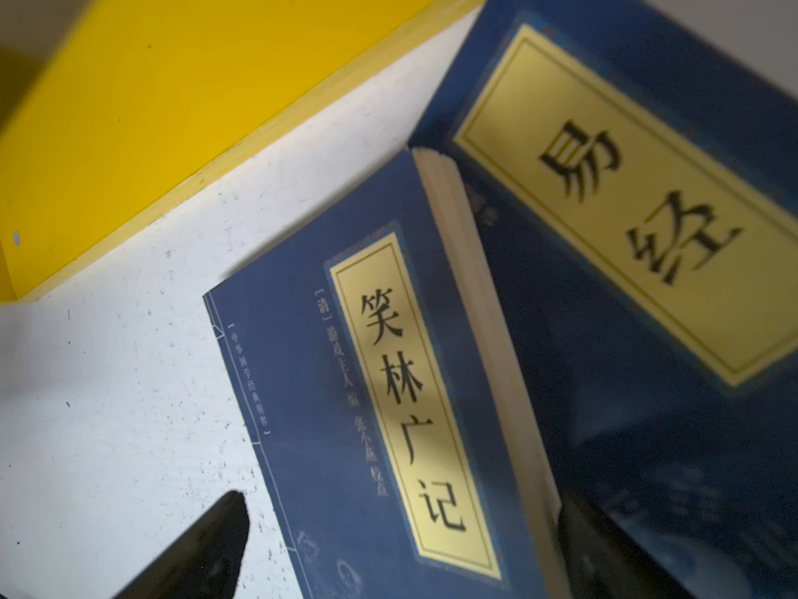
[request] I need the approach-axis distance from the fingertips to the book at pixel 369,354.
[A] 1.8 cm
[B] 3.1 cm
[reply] B
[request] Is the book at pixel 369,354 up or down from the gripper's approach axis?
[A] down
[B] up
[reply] B
